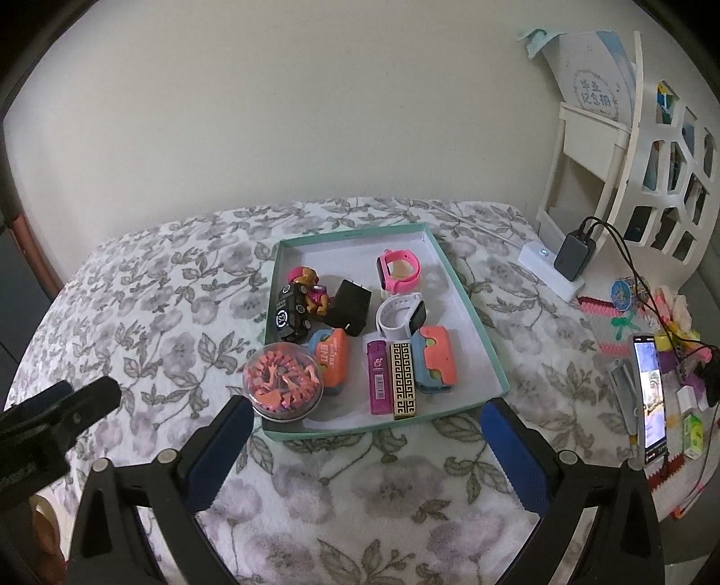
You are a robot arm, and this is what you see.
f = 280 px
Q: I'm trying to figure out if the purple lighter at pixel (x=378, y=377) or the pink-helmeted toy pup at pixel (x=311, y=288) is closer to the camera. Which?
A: The purple lighter.
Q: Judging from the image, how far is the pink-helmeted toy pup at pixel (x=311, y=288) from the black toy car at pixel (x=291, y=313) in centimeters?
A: Roughly 5.0 cm.
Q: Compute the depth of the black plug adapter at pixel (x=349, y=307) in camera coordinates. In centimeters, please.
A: Roughly 29.4 cm.
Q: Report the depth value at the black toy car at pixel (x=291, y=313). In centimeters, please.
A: Roughly 28.9 cm.
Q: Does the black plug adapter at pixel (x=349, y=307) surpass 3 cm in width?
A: Yes.
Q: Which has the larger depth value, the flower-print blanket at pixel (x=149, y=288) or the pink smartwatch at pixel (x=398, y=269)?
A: The flower-print blanket.
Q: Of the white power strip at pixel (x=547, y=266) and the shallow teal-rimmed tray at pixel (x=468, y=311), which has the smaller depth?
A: The shallow teal-rimmed tray.
